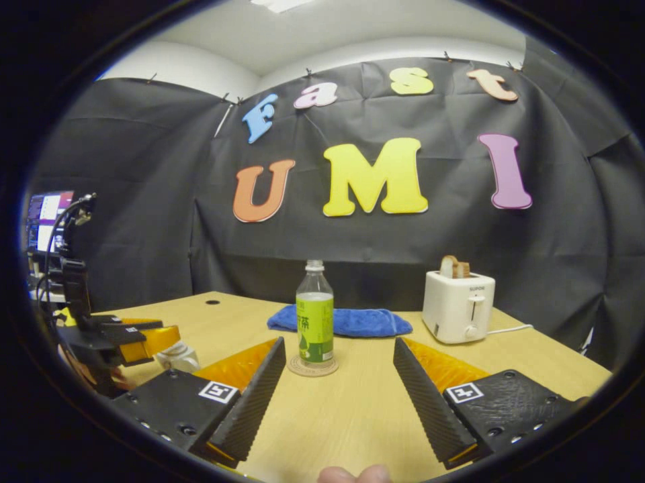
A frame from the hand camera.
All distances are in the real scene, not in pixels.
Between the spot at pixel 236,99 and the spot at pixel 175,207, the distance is 110.4 centimeters.
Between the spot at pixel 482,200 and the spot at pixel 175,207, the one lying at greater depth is the spot at pixel 175,207.
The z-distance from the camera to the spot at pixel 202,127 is 108.7 centimeters.
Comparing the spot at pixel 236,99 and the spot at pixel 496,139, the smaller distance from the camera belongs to the spot at pixel 496,139.
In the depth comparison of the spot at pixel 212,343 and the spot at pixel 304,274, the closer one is the spot at pixel 212,343.
